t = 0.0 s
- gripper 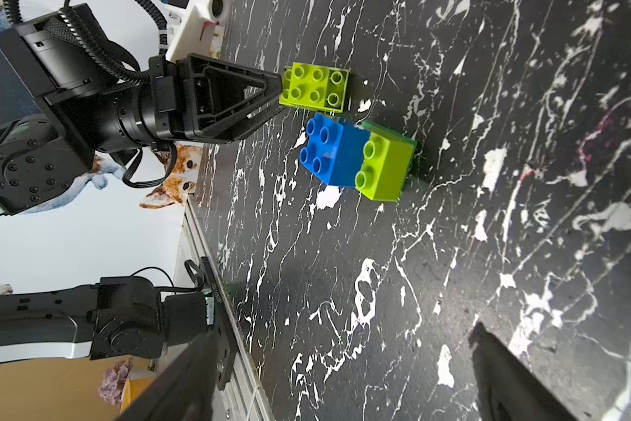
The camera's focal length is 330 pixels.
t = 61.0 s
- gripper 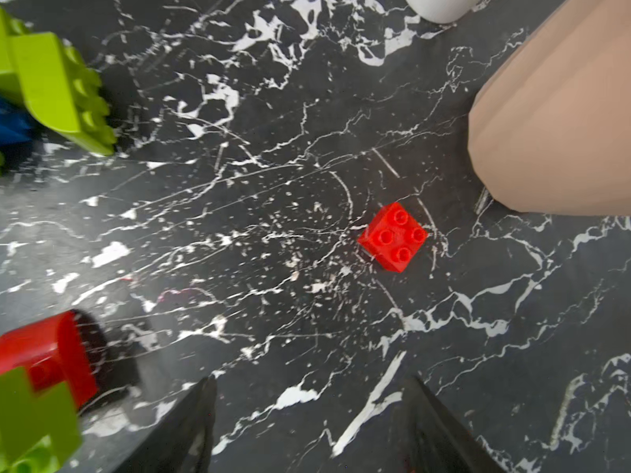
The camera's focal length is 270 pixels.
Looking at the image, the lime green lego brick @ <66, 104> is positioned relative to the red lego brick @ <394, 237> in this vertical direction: up.
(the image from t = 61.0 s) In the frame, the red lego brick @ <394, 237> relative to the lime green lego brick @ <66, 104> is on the right.
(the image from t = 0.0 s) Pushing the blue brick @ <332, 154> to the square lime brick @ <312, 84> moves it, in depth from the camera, farther
